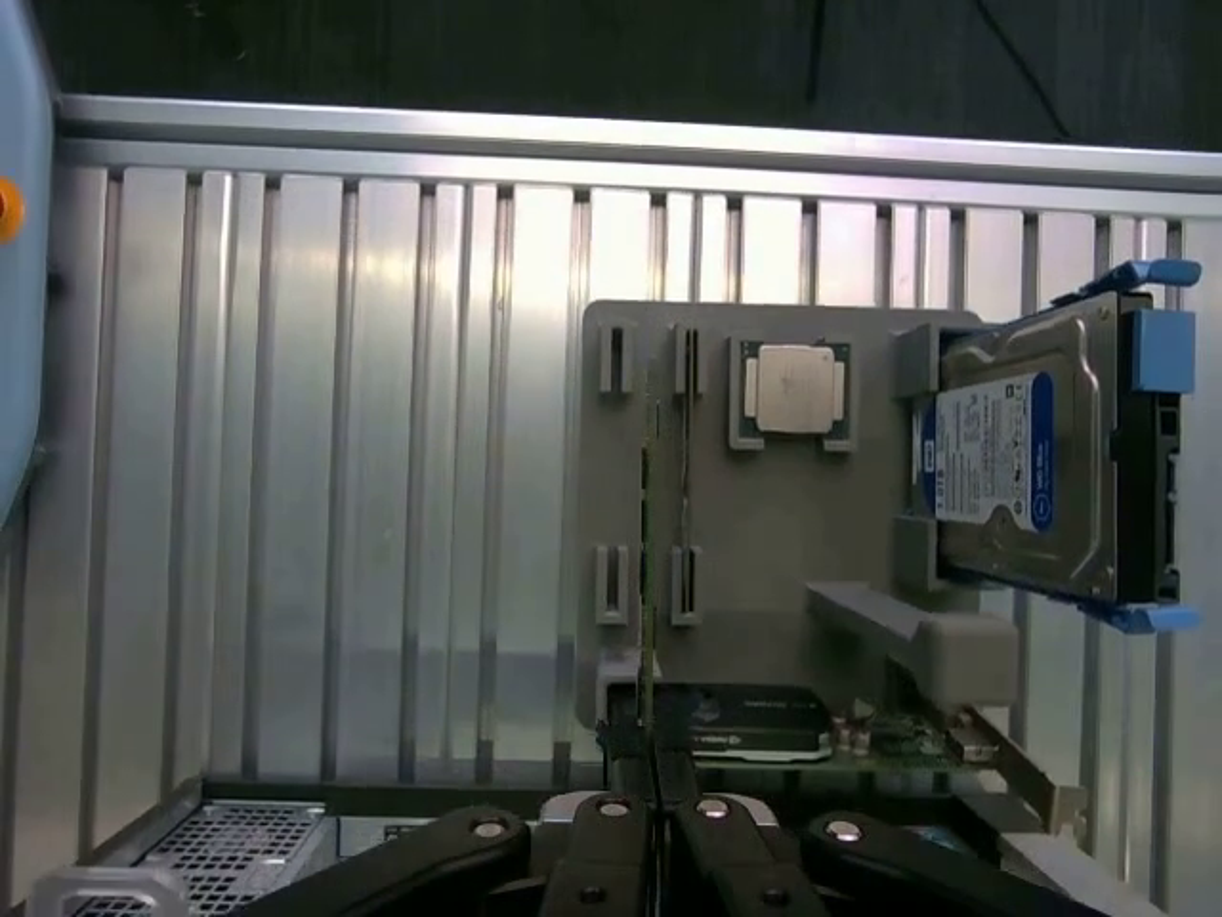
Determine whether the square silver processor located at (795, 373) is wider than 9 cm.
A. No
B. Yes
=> A
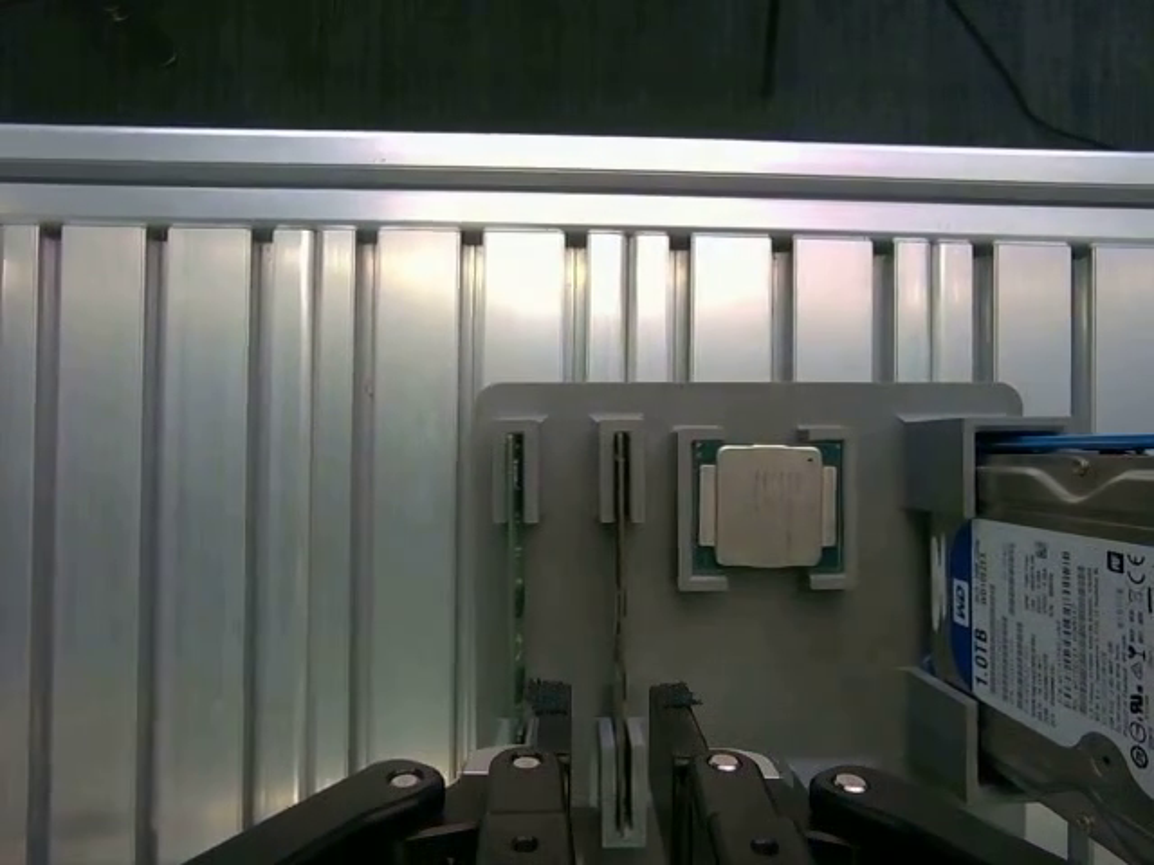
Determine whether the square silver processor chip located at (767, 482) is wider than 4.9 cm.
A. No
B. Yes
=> A
